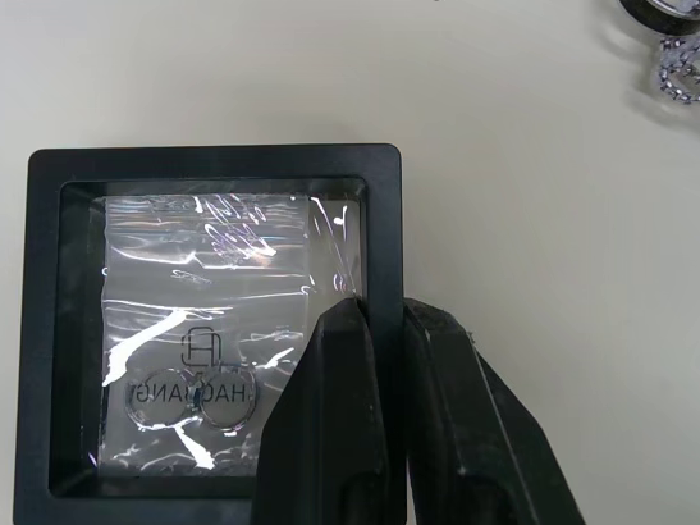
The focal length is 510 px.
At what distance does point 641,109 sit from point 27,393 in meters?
0.13

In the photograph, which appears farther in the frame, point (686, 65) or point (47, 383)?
point (686, 65)

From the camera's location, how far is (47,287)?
8.8 centimetres

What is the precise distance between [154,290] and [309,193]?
35mm

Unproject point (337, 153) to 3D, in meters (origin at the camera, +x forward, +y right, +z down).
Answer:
(0.090, -0.002, -0.019)

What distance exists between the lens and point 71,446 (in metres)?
0.09

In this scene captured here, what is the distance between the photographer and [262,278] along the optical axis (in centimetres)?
9.6

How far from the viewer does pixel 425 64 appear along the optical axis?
0.370ft

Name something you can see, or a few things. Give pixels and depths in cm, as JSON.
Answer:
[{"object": "display case", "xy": [211, 328], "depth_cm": 9.5}]

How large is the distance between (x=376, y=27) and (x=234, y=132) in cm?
4.0

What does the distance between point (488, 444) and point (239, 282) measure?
0.06 m

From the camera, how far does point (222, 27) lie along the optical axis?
4.69 inches

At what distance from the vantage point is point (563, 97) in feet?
0.37

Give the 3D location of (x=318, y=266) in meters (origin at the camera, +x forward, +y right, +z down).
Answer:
(0.097, -0.006, 0.001)

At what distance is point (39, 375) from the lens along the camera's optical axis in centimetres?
8.7

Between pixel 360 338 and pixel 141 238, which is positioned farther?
pixel 141 238

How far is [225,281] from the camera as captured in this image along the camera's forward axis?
0.316 feet
